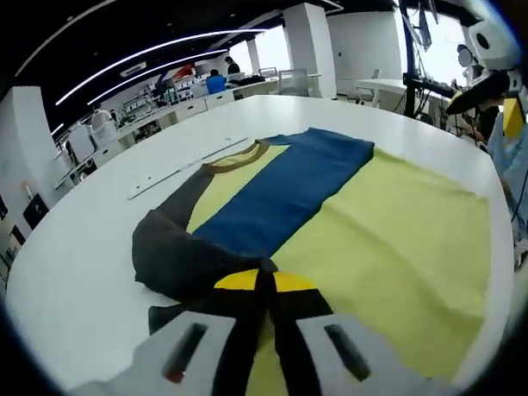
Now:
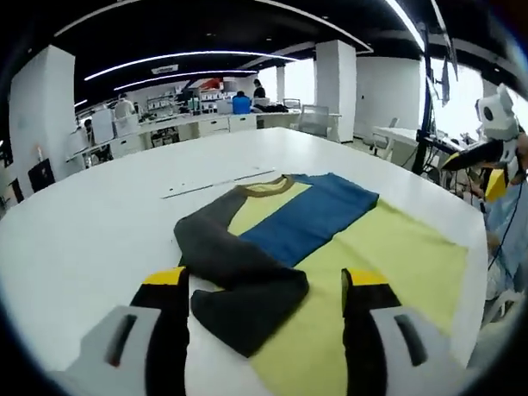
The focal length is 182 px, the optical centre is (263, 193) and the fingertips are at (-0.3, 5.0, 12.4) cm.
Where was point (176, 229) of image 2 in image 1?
[134, 234]
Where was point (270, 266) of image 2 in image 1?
[221, 263]
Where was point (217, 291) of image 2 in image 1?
[173, 305]
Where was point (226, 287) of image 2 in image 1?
[181, 300]
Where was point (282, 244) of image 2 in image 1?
[254, 228]
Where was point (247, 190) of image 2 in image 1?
[214, 167]
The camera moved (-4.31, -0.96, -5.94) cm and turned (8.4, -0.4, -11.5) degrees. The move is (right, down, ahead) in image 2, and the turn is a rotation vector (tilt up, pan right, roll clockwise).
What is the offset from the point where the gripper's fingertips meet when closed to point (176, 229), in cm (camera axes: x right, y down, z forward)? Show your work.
Match in image 1: (134, 234)
Lens distortion: too large to triangulate
Depth ≈ 23.8 cm
Right of the camera ≈ -12.6 cm
Down from the camera ≈ 5.2 cm
Offset = (right, down, depth) - fingertips = (-12.6, 5.2, 23.8) - (-0.3, 5.0, 12.4) = (-12.3, 0.2, 11.4) cm
Between the fingers? no
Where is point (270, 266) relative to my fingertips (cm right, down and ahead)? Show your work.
Match in image 1: (221, 263)
Lens distortion: small
Without the rotation = (221, 263) rotated by (-8.4, 0.4, 11.5) degrees = (203, 285)
Parallax in x = 203 - 270 = -67 px
Pixels from centre = 203 - 263 = -60 px
Depth = (focal length * move right - pixels from centre * move ahead) / parallax = (182 * (-4.31) - (-60) * (-5.94)) / (-67) = (-784.42 - 356.4) / (-67) = -1140.82 / (-67) = 17.0 cm
Right of the camera ≈ 0.8 cm
Down from the camera ≈ 7.1 cm
Offset = (right, down, depth) - fingertips = (0.8, 7.1, 17.0) - (-0.3, 5.0, 12.4) = (1.1, 2.1, 4.6) cm
Between the fingers? no
